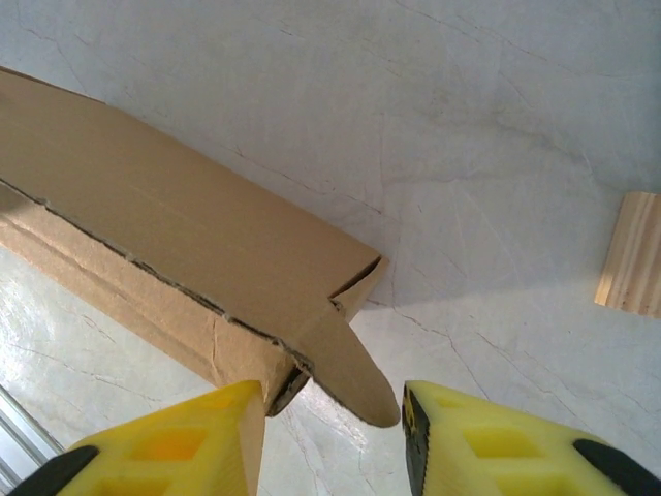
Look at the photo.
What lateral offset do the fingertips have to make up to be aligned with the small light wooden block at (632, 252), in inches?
right by 6.0
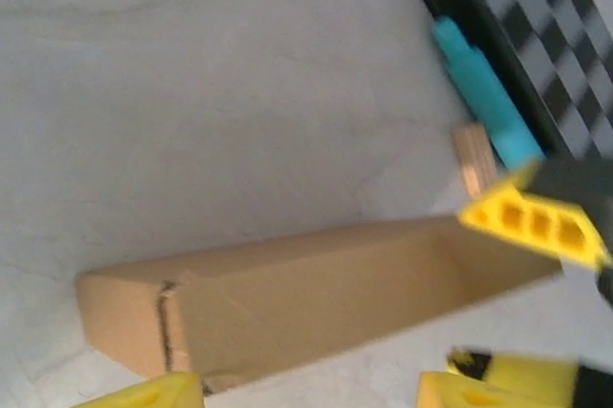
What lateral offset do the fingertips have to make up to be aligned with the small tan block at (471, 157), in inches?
right by 5.6
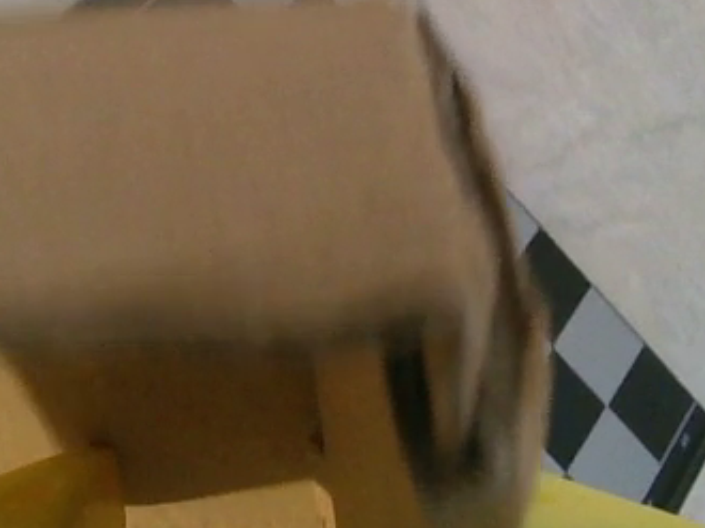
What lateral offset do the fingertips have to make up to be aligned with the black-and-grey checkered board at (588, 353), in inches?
right by 6.0
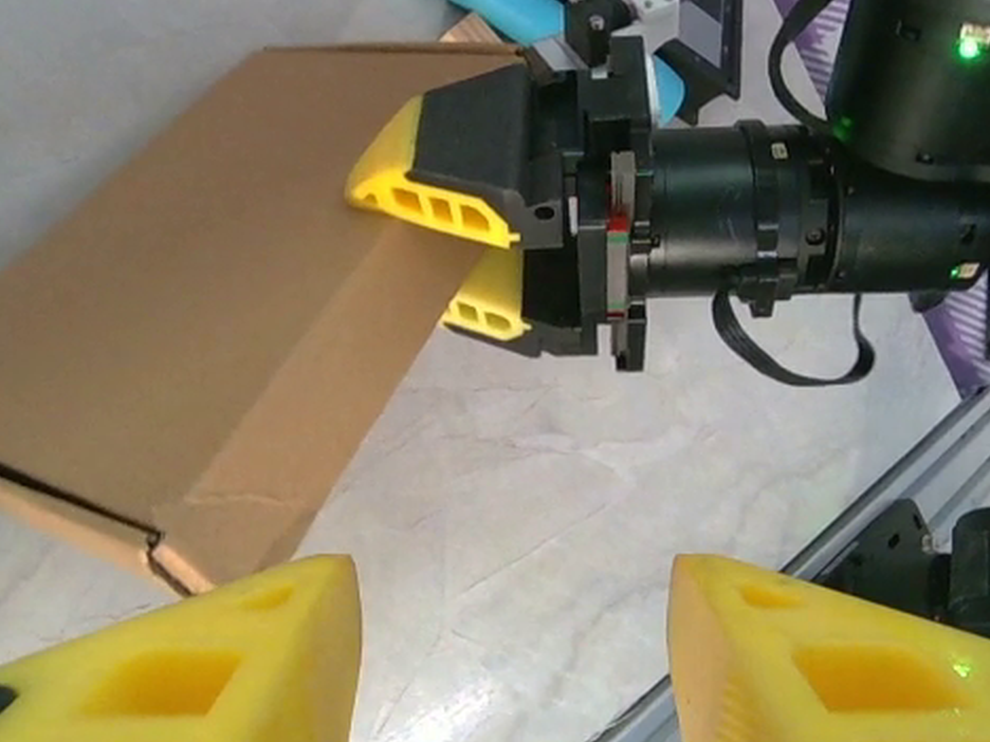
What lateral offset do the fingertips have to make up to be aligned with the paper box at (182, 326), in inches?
left by 3.9
